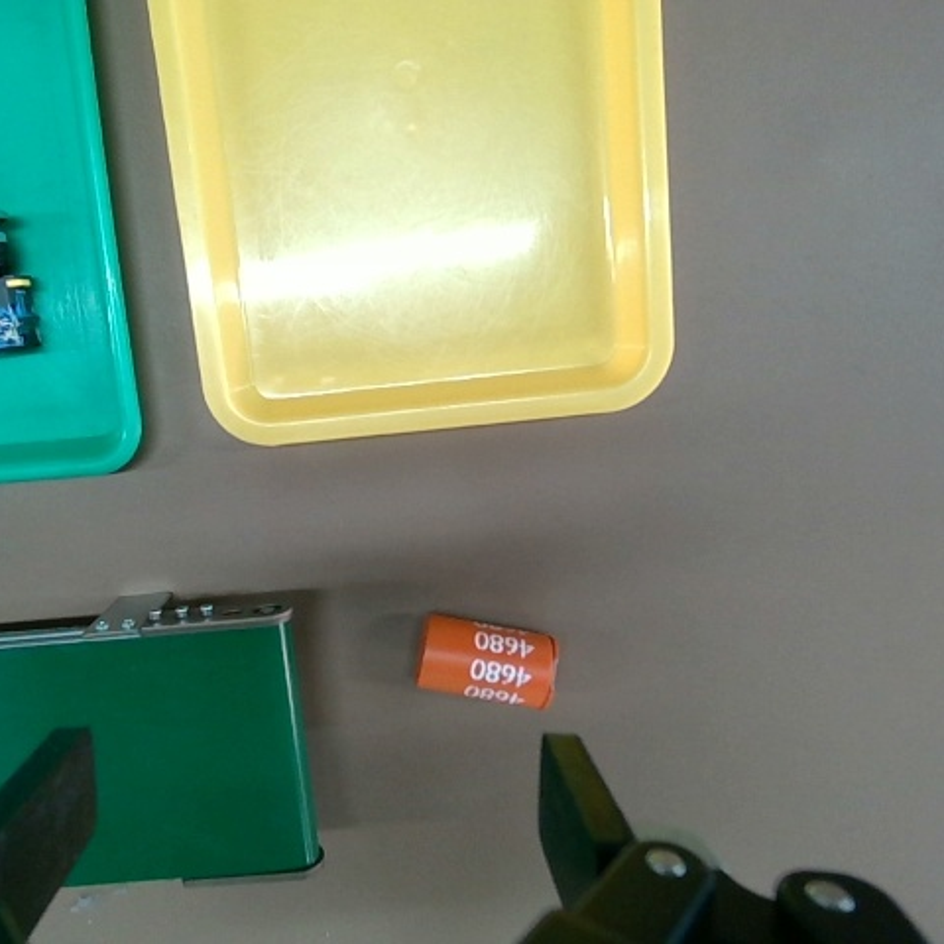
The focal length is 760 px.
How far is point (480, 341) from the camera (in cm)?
44.8
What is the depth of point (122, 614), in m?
0.441
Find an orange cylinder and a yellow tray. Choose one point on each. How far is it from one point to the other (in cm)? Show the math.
Orange cylinder: pixel (476, 659), depth ≈ 44.3 cm
Yellow tray: pixel (419, 185), depth ≈ 43.2 cm
Offset in the image plane ≈ 27.4 cm
Depth offset = 44.3 - 43.2 = 1.1 cm
Distance = sqrt(offset in the image plane^2 + depth offset^2) = sqrt(27.4^2 + 1.1^2) = 27.4 cm
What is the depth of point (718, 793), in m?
0.494
